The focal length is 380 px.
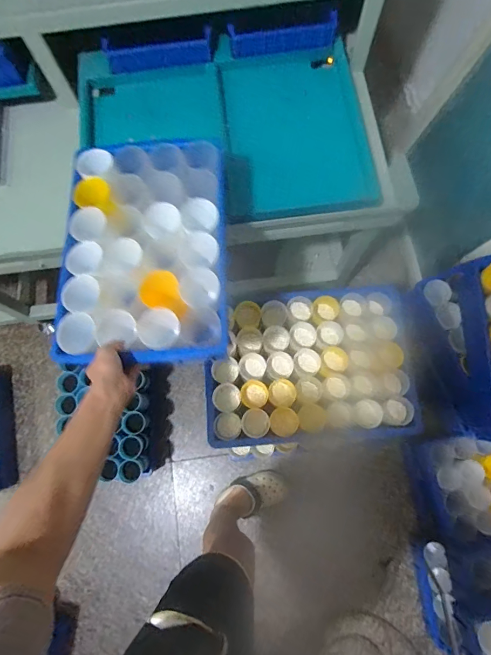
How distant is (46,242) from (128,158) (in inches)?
27.18

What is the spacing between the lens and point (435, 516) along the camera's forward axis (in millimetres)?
1073

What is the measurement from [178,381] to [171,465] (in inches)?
11.12

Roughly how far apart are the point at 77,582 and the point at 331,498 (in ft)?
2.81

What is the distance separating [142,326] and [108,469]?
27.74 inches

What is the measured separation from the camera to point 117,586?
1.22m

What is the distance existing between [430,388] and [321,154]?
695 millimetres

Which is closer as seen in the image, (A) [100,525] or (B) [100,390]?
(B) [100,390]

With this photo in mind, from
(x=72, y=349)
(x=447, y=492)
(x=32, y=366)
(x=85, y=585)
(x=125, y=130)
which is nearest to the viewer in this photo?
(x=72, y=349)

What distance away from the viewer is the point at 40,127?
1.06m

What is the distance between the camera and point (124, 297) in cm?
61.5

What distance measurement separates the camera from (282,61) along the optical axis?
93.5cm

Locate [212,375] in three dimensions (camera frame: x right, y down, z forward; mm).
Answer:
(-76, 109, 868)

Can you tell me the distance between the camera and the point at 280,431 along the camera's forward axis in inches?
33.56

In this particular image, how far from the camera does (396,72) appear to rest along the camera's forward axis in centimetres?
176.5

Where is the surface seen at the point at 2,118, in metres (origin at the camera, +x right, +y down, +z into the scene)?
(-0.644, -0.555, 1.005)

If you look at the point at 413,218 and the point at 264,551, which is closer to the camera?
the point at 264,551

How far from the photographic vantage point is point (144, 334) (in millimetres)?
568

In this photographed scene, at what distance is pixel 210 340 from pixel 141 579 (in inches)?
42.05

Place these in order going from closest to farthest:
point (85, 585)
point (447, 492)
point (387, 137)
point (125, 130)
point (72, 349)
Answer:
point (72, 349), point (125, 130), point (447, 492), point (85, 585), point (387, 137)

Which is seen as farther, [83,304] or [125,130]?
[125,130]

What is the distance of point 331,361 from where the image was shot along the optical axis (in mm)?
901

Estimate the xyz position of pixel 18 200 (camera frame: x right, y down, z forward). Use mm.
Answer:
(-643, -359, 1071)
